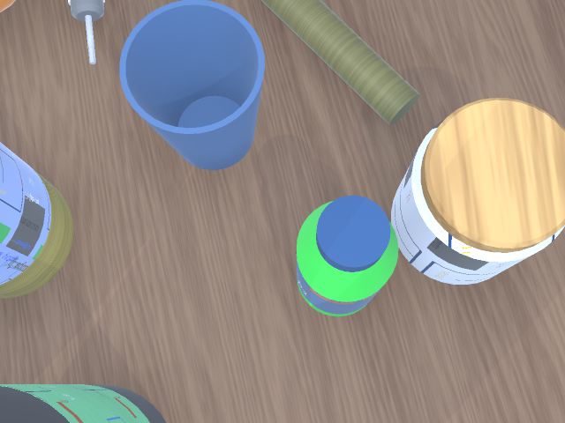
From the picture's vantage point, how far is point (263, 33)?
452 millimetres

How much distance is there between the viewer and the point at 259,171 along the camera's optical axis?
1.416ft

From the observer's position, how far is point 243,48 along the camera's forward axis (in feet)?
1.22

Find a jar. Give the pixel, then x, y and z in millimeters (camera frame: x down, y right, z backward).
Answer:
(482,191), at (-9, 88, -319)

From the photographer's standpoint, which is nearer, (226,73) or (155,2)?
(226,73)

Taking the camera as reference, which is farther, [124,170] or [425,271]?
[124,170]

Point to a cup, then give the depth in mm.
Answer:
(196,79), 419 mm

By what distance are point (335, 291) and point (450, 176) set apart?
7.2 cm

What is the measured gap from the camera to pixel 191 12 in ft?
1.18

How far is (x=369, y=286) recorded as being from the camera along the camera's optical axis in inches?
12.63

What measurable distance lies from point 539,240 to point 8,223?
24.0 centimetres

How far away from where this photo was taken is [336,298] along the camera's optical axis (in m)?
0.33

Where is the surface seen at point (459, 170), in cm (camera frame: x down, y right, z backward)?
(-1.8, 7.9, -32.1)

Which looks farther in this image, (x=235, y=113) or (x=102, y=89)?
(x=102, y=89)

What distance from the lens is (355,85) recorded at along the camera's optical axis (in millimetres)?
425

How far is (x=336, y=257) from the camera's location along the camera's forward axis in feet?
0.96

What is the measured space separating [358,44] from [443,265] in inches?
5.58

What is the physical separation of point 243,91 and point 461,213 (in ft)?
0.51

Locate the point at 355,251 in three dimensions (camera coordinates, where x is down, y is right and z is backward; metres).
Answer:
(0.016, 0.029, -0.292)
